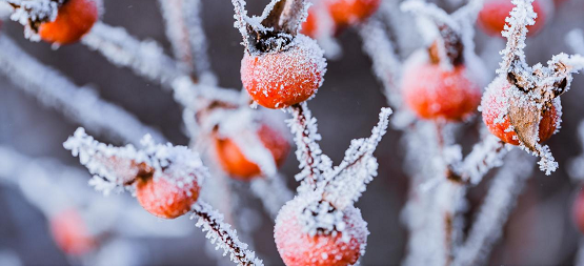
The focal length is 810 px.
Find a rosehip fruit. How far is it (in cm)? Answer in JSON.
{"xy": [284, 74], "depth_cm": 13.4}
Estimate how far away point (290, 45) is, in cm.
13.5
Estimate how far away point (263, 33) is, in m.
0.133
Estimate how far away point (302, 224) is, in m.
0.138
